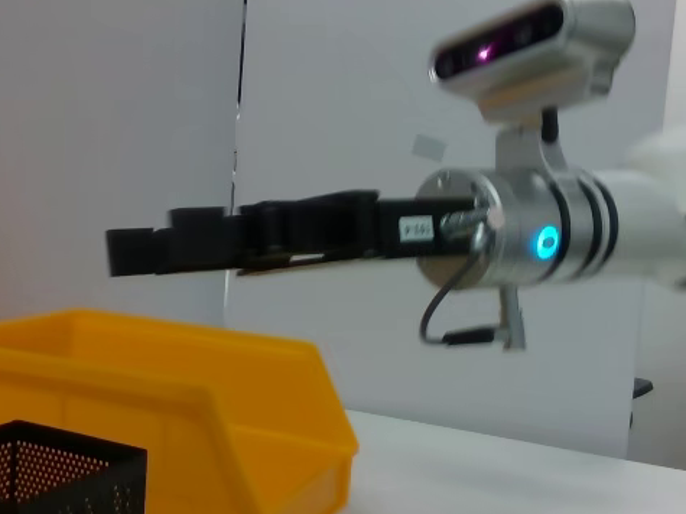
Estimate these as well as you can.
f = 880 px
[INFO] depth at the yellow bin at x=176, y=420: 43.4cm
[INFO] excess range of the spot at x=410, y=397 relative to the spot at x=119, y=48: 16.2cm
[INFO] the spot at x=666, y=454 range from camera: 262.7cm
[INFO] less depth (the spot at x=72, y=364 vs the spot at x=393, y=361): the spot at x=72, y=364
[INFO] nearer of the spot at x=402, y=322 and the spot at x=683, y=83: the spot at x=402, y=322
